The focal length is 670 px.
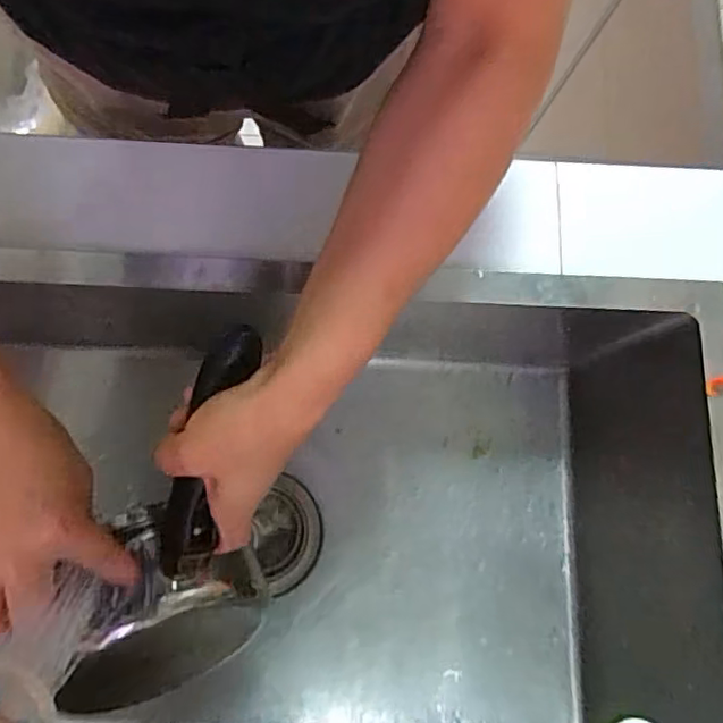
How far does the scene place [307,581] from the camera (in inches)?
25.06

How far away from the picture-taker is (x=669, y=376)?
0.506m

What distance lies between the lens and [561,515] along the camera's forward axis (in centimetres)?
64.7

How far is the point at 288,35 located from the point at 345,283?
196 mm

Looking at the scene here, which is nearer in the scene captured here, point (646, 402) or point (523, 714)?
point (646, 402)

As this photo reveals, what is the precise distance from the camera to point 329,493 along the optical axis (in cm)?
65.1

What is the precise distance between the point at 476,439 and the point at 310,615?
218 mm

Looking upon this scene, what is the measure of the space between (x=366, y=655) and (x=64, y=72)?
1.808ft

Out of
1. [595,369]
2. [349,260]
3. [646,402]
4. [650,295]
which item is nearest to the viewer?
[349,260]

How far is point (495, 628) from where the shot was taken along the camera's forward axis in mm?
637

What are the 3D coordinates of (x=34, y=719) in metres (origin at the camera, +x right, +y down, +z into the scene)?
(-0.111, 0.119, 0.237)

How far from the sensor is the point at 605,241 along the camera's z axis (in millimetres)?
475

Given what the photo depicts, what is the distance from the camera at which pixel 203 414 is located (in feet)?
1.136

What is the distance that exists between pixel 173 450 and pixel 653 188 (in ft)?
1.248

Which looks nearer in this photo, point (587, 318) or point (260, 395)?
point (260, 395)

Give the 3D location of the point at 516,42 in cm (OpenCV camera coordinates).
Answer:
(7.1, -14.6, 29.5)

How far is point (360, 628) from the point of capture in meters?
0.631

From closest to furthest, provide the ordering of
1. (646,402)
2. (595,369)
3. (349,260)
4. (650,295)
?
(349,260) < (650,295) < (646,402) < (595,369)

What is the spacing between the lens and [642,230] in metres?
0.481

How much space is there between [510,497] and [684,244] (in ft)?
0.925

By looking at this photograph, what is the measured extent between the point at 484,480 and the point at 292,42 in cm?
42.5

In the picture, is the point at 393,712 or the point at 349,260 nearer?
the point at 349,260

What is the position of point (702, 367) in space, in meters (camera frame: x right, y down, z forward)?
(0.227, 0.001, 0.468)
